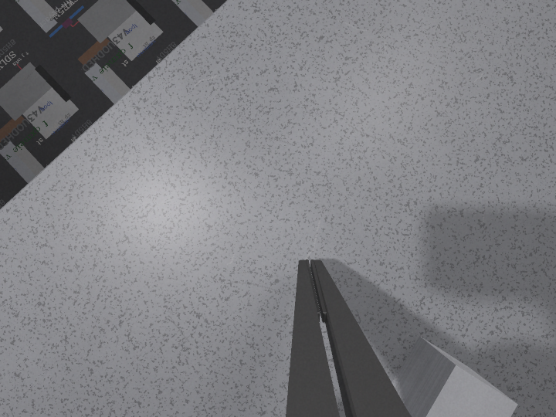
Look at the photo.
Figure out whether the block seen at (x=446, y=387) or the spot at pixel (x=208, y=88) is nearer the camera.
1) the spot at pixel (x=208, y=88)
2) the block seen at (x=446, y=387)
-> 2)
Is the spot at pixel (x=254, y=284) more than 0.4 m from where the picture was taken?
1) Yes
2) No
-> 2)
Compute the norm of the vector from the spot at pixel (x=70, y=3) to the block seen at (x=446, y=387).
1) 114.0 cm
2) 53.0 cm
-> 1)
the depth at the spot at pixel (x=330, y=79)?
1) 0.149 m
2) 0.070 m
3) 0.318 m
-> 1)
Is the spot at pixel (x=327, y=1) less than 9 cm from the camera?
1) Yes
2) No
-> 2)
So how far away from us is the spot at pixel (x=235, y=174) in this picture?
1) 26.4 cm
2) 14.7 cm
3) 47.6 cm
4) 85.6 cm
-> 2)
